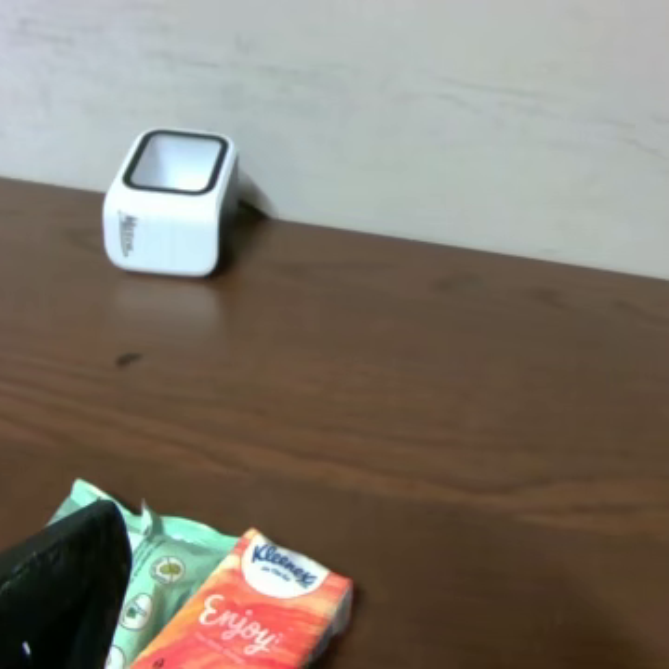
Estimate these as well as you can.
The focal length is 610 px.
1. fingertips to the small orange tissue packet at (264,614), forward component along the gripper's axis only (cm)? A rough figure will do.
8 cm
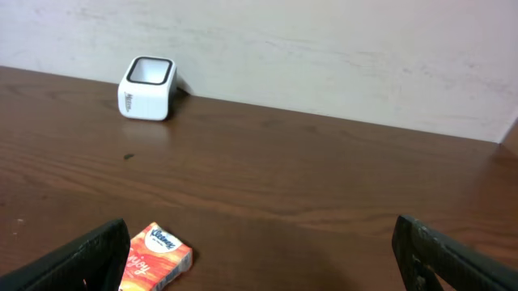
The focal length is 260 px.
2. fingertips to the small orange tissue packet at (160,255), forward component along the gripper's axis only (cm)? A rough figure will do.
9 cm
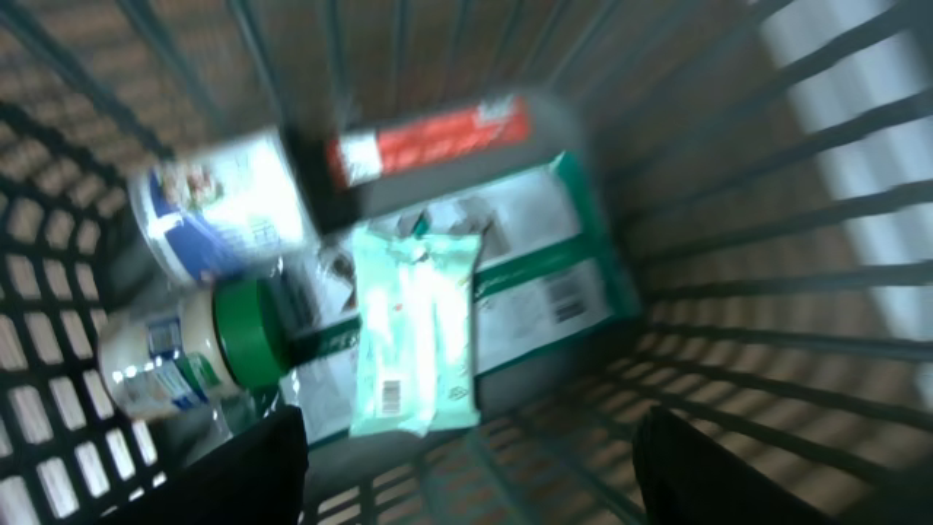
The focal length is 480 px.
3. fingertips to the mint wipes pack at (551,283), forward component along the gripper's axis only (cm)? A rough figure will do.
24 cm
